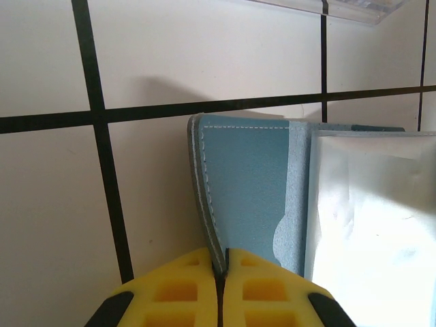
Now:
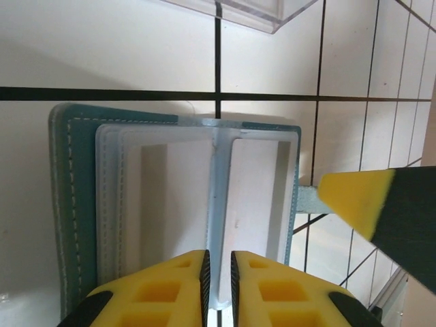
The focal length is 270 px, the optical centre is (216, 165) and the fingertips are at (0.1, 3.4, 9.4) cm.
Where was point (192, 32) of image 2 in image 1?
[300, 33]
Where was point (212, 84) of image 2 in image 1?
[319, 84]
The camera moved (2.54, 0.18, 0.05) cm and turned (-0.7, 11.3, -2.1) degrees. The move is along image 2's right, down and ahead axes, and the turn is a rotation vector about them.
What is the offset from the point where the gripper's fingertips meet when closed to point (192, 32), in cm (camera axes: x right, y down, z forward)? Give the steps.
In image 1: (300, 33)
Lens distortion: small
Corrected for the turn = (300, 33) rotated by (0.7, -11.3, 2.1) degrees = (249, 37)
Disparity in x = 249 - 192 = 57 px
Pixels from centre = 249 - 216 = 33 px
Depth = (focal length * move right - pixels from centre * move ahead) / disparity = (270 * 2.54 - 33 * 0.05) / 57 = (685.8 - 1.65) / 57 = 684.15 / 57 = 12.0 cm
Right of the camera = (x - centre x) * depth / focal length = (192 - 216) * 12.0 / 270 = -1.1 cm
Down from the camera = (y - centre y) * depth / focal length = (32 - 165) * 12.0 / 270 = -5.9 cm
Offset = (right, down, depth) - fingertips = (-1.1, -5.9, 12.0) - (0.1, 3.4, 9.4) = (-1.2, -9.3, 2.6) cm
Would the fingertips close on that exact spot? no
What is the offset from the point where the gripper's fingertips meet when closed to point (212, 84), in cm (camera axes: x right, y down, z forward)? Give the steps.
In image 1: (319, 84)
Lens distortion: small
Corrected for the turn = (319, 84) rotated by (0.7, -11.3, 2.1) degrees = (265, 88)
Disparity in x = 265 - 212 = 53 px
Pixels from centre = 265 - 216 = 49 px
Depth = (focal length * move right - pixels from centre * move ahead) / disparity = (270 * 2.54 - 49 * 0.05) / 53 = (685.8 - 2.45) / 53 = 683.35 / 53 = 12.9 cm
Right of the camera = (x - centre x) * depth / focal length = (212 - 216) * 12.9 / 270 = -0.2 cm
Down from the camera = (y - centre y) * depth / focal length = (84 - 165) * 12.9 / 270 = -3.9 cm
Offset = (right, down, depth) - fingertips = (-0.2, -3.9, 12.9) - (0.1, 3.4, 9.4) = (-0.3, -7.3, 3.5) cm
Would the fingertips close on that exact spot? no
